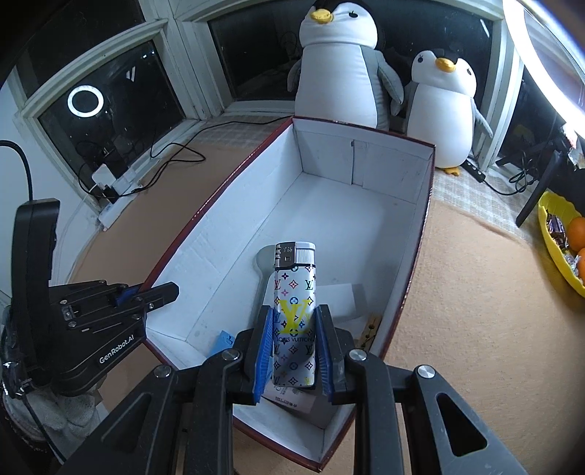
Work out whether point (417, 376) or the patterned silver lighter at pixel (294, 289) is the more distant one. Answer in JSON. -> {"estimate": "patterned silver lighter at pixel (294, 289)"}
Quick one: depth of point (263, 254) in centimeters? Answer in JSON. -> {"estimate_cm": 27.4}
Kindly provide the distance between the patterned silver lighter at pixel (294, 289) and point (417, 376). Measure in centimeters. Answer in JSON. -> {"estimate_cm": 7.6}
